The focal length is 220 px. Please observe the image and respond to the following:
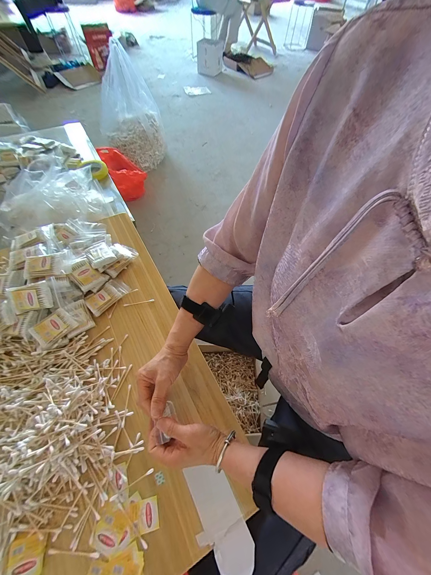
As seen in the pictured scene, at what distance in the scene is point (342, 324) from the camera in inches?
6.71

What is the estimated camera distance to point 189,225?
133.9 centimetres

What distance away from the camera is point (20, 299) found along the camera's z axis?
0.457 m

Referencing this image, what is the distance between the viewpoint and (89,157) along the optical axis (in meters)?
1.193

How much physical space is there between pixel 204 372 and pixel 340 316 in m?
0.356

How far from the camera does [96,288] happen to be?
0.529 meters

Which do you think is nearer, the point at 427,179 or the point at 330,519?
the point at 427,179

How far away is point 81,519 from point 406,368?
1.603 feet

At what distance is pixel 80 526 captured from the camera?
0.334m

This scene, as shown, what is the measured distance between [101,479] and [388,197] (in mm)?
526

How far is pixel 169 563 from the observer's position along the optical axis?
0.320 m

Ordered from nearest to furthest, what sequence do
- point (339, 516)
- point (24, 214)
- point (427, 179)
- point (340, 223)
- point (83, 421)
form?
1. point (427, 179)
2. point (340, 223)
3. point (339, 516)
4. point (83, 421)
5. point (24, 214)

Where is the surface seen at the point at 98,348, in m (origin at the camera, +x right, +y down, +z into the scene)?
(-0.251, 0.131, 0.470)

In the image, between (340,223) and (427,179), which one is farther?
(340,223)

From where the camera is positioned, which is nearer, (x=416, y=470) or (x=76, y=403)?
(x=416, y=470)

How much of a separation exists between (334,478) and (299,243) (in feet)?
0.885

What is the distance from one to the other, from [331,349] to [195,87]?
2.688 metres

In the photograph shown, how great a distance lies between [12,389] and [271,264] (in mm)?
519

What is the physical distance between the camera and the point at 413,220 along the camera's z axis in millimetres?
131

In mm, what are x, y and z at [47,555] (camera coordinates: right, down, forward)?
(-243, 388, 317)

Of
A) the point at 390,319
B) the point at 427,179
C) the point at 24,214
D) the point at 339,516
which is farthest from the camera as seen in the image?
the point at 24,214

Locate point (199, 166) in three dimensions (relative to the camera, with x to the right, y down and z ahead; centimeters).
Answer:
(-11.3, -86.9, 156.9)

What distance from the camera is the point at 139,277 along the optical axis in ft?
1.893
